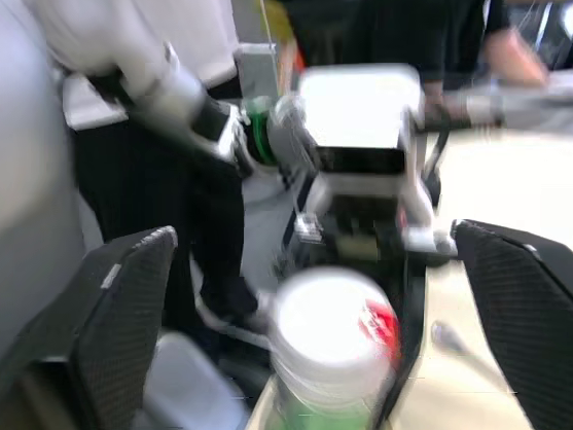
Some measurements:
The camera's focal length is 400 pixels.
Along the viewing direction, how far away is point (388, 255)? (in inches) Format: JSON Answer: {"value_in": 6.8}
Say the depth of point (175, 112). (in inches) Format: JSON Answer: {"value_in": 13.1}
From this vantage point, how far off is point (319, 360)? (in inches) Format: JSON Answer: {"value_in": 4.3}
